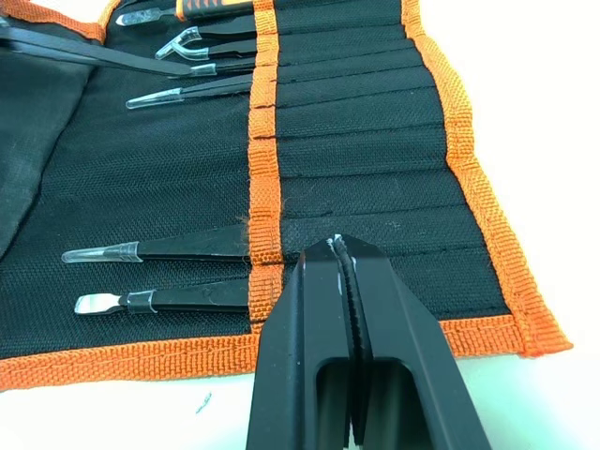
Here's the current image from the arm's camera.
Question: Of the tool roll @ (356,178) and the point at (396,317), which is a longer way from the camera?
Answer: tool roll @ (356,178)

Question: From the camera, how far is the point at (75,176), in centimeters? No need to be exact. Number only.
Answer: 14

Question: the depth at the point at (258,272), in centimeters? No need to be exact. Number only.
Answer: 11

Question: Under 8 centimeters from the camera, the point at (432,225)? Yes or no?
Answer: no

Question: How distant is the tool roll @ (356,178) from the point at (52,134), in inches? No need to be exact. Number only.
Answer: 5

